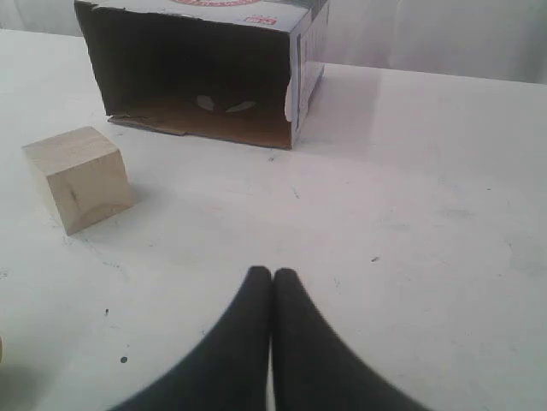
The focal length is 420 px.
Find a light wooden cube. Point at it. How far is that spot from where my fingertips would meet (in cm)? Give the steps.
Where the fingertips would meet: pixel (270, 299), depth ~ 12.0 cm
Light wooden cube: pixel (77, 166), depth ~ 34.1 cm
Ahead = object depth - fingertip depth = 34.1 - 12.0 = 22.1 cm
Right of the fingertips ~ -15.6 cm
Down from the fingertips ~ -4.8 cm
Total distance = sqrt(ahead**2 + right**2 + down**2) = sqrt(22.1**2 + (-15.6)**2 + (-4.8)**2) = 27.5 cm
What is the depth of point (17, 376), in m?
0.263
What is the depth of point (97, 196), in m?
0.366
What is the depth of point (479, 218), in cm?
38.7
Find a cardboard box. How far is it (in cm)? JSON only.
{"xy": [219, 68], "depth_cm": 60.5}
